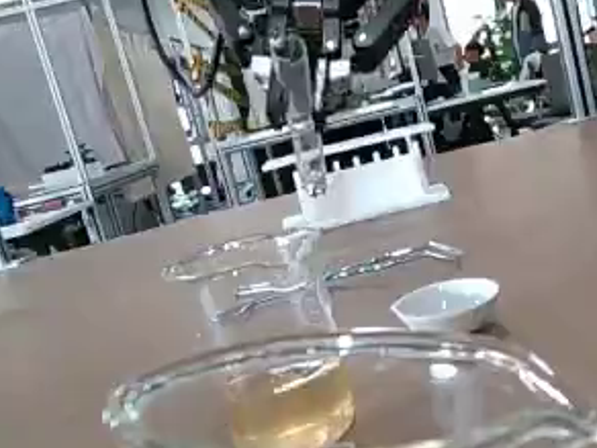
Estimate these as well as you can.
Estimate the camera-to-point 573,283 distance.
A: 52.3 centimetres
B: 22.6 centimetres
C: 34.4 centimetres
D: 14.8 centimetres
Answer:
A
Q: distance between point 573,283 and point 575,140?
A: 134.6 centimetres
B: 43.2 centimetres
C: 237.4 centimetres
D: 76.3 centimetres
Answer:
D
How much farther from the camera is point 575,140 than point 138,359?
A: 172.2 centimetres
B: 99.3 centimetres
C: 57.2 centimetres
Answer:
C
